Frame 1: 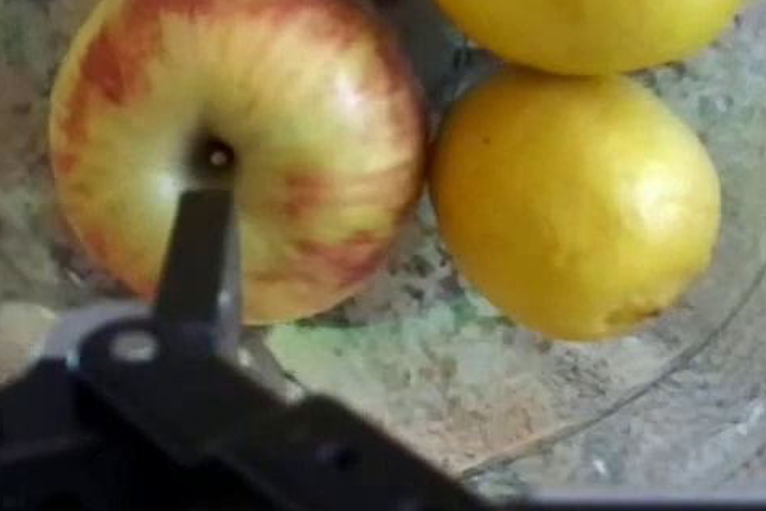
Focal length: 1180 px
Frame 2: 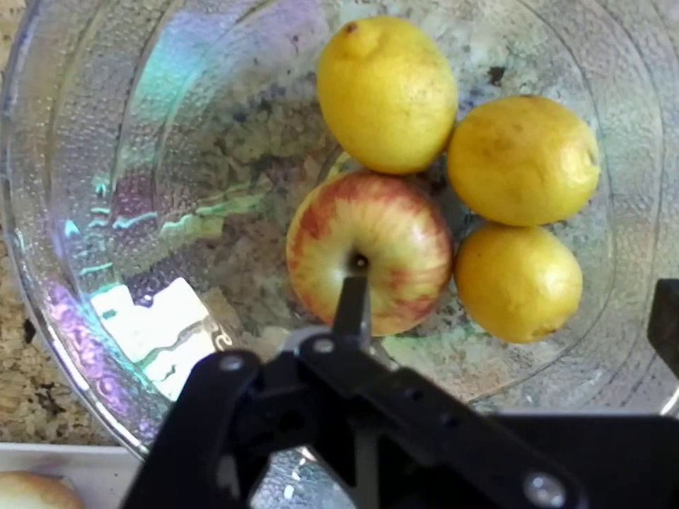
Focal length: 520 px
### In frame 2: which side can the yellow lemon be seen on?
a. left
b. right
b. right

